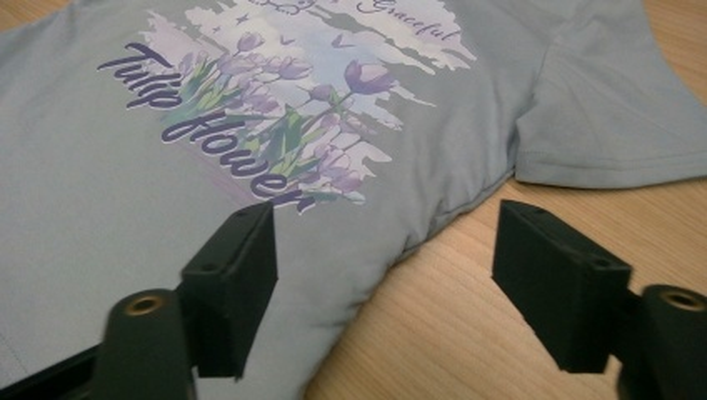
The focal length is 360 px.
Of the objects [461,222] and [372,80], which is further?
[372,80]

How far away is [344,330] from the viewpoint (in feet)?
0.55

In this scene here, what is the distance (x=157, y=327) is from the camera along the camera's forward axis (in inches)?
2.30

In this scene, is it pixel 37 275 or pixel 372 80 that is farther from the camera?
pixel 372 80

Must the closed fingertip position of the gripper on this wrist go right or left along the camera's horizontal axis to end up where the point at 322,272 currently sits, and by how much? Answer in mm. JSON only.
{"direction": "left", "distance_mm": 24}

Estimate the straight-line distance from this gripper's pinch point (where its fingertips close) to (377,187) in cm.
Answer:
9.4

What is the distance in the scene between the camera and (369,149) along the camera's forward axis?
0.22 meters

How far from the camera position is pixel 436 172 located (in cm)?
21.2

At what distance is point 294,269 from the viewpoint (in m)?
0.18

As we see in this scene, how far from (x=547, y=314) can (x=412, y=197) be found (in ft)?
0.42

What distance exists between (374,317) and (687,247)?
172 mm

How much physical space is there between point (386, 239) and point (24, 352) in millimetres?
173

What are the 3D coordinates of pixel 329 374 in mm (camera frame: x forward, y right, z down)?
(159, -10, 77)

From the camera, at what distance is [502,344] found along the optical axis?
16.6cm

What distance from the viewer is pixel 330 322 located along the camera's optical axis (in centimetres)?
16.8

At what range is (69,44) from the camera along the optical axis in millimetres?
272

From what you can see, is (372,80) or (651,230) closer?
(651,230)

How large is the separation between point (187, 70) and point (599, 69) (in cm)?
29.5

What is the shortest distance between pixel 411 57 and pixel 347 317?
190 mm

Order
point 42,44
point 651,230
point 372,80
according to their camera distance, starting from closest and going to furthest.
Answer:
point 651,230
point 372,80
point 42,44

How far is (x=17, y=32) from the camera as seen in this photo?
10.97 inches

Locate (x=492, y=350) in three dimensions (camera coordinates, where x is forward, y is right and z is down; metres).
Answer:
(0.165, 0.064, 0.069)

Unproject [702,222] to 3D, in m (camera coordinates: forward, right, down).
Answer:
(0.200, 0.194, 0.013)

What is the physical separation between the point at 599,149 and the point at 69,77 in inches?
14.07

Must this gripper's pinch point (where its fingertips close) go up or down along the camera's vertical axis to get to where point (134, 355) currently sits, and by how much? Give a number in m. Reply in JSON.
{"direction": "down", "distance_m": 0.016}

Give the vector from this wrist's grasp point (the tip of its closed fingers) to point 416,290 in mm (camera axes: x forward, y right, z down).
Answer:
(66, 22, 38)

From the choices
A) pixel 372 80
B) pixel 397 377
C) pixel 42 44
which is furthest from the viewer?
pixel 42 44
